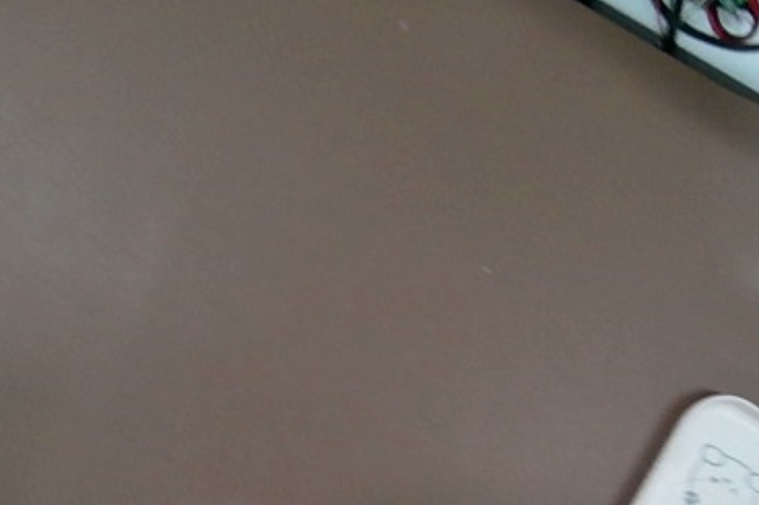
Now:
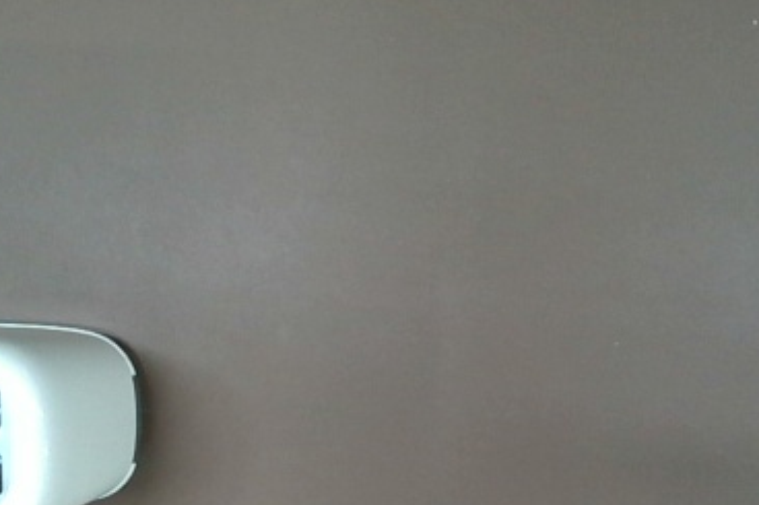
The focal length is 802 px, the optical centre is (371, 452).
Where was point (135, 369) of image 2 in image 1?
out of view
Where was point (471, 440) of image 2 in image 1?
out of view
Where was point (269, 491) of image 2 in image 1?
out of view
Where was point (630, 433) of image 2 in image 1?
out of view
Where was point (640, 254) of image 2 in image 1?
[286, 460]
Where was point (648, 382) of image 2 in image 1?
out of view
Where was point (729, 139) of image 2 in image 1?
[419, 377]
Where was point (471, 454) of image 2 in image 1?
out of view
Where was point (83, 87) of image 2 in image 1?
out of view
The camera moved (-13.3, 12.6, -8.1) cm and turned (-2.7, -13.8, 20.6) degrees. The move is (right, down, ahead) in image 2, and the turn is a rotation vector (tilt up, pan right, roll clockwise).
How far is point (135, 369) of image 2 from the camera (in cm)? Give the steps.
Same point in image 1: out of view, so can't triangulate
Estimated depth ≈ 64.0 cm
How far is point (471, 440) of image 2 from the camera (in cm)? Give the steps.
Same point in image 1: out of view, so can't triangulate
Estimated depth ≈ 62.9 cm
